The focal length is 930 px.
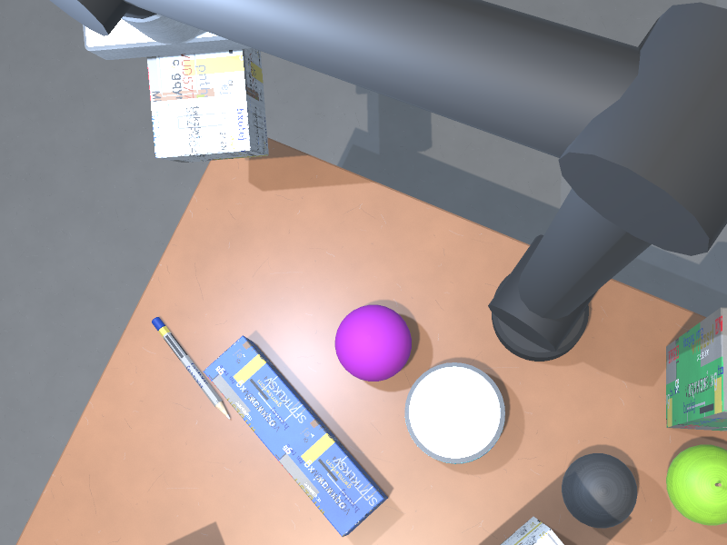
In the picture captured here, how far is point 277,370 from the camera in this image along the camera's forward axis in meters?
0.848

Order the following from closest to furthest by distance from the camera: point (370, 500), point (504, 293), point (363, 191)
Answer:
point (504, 293), point (370, 500), point (363, 191)

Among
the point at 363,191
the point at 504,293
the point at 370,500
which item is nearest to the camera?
the point at 504,293

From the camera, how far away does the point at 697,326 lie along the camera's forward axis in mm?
693

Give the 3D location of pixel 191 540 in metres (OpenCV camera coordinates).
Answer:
(-0.153, 0.237, 0.826)

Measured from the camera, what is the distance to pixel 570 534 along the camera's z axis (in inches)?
31.03

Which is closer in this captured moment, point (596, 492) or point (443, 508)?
point (596, 492)

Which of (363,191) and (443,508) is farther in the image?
(363,191)

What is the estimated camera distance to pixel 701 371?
0.676 meters

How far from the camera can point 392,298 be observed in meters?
0.851

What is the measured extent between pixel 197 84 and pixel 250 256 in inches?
9.63

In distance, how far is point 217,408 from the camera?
84.3cm

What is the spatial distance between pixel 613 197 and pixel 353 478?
0.491 meters

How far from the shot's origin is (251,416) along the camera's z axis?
2.639 feet

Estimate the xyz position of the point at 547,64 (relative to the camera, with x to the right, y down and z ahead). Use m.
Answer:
(0.067, -0.076, 0.341)

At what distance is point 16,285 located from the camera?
1609 millimetres

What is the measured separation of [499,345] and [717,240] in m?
0.792

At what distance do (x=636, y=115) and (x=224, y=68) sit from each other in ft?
1.318

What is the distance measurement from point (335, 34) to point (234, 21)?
52 millimetres

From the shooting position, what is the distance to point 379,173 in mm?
1572

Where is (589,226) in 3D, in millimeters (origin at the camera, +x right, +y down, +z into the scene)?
(105, -21, 433)

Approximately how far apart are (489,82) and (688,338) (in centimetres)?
44.2

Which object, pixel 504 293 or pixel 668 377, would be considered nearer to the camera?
pixel 504 293
